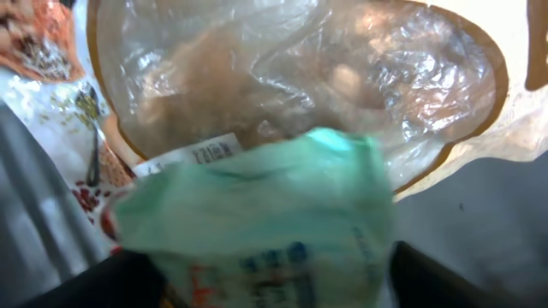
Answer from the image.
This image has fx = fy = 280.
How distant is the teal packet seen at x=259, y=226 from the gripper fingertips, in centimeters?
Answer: 2.6 centimeters.
